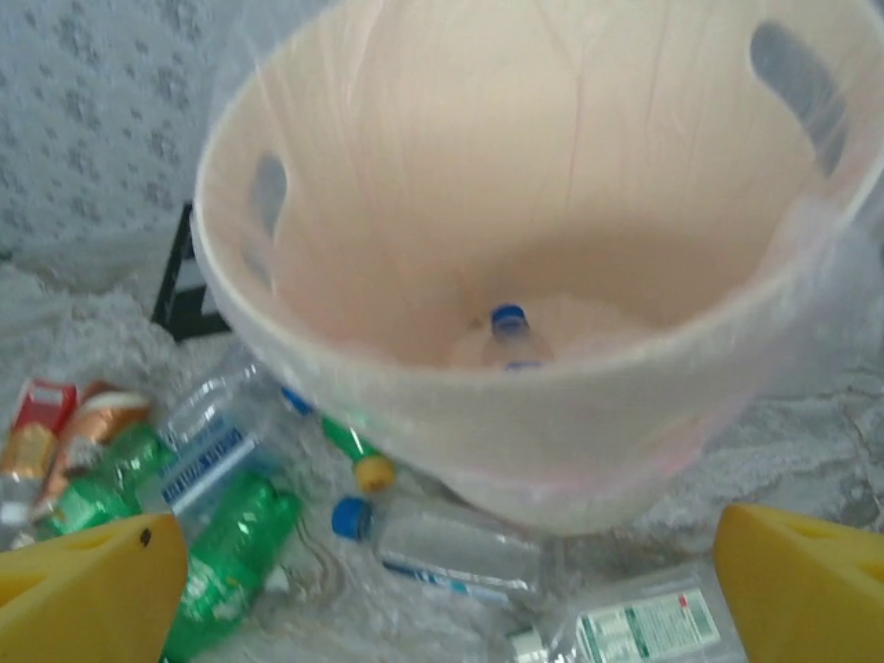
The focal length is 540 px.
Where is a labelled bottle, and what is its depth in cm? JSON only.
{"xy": [449, 546], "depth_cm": 37.5}
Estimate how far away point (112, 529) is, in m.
0.083
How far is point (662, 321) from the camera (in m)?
0.436
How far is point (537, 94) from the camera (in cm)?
34.4
